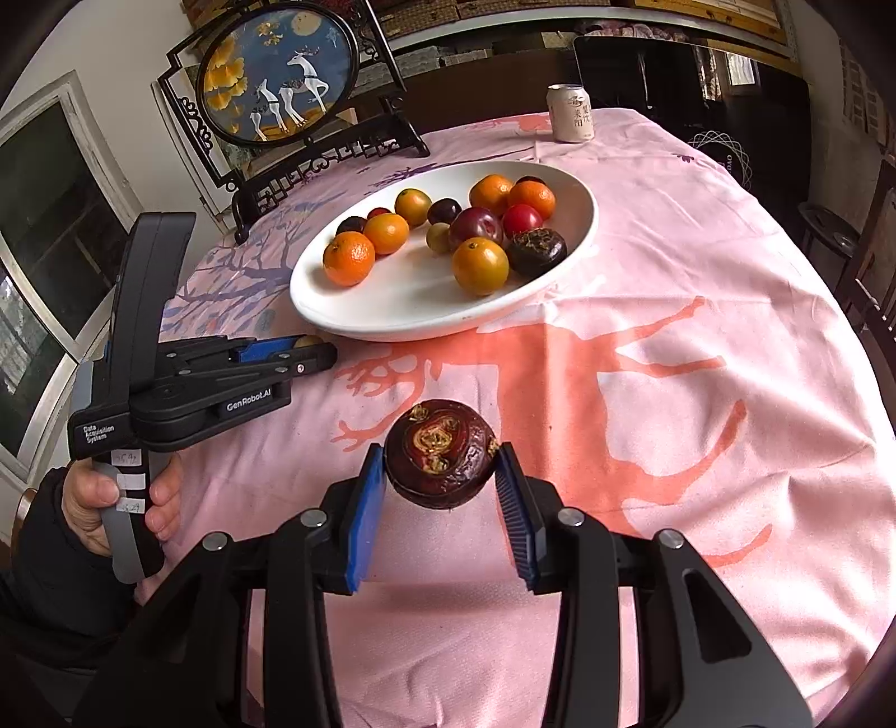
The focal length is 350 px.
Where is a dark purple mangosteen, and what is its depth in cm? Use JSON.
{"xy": [441, 451], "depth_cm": 11.1}
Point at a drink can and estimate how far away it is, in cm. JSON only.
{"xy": [570, 112], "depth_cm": 36.0}
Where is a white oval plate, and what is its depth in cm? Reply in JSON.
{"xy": [404, 303], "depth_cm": 24.0}
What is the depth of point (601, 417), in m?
0.150
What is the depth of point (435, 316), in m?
0.221
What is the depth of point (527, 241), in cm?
20.3
